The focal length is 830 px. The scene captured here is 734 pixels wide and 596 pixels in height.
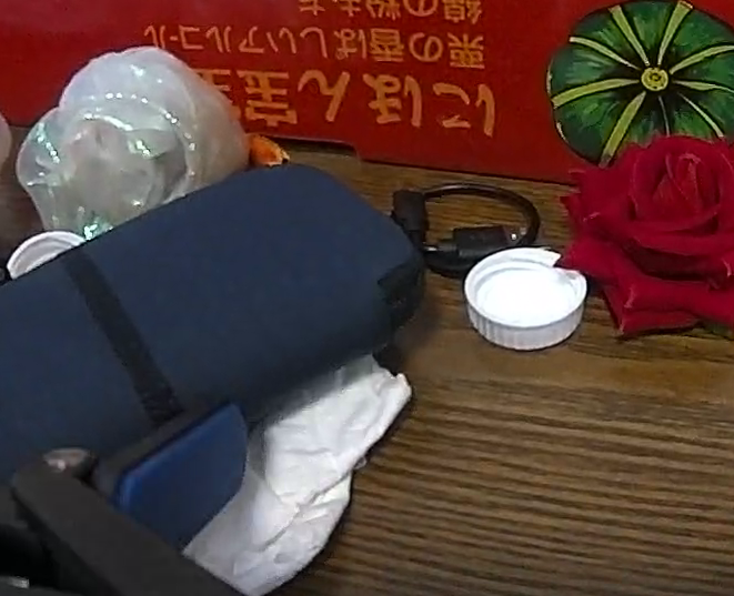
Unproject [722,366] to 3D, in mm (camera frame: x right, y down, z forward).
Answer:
(84, 18, 184)

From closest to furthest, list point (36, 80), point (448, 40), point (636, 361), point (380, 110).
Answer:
point (636, 361) < point (448, 40) < point (380, 110) < point (36, 80)

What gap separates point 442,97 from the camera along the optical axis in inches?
9.55

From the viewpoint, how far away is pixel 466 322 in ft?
0.684

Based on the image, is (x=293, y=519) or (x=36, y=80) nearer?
(x=293, y=519)

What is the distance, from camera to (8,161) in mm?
308

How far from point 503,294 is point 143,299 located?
0.086m

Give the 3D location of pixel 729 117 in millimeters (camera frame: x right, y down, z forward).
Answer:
(100, -50, 210)

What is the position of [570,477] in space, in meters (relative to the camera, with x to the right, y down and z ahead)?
(0.042, 0.038, 0.168)

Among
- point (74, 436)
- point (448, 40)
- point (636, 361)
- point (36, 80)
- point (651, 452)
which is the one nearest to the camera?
point (74, 436)

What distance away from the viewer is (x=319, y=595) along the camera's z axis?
155 mm

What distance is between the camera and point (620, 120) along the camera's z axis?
8.83 inches

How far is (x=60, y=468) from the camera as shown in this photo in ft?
0.318

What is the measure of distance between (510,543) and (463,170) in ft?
0.446

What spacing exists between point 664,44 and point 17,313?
0.175 m

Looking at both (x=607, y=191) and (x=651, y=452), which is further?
(x=607, y=191)

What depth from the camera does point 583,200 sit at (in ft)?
0.679

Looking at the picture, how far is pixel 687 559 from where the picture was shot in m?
0.147

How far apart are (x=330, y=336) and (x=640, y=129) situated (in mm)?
115

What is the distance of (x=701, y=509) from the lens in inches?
6.11

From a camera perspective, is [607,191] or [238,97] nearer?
[607,191]

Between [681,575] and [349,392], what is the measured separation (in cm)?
7.9
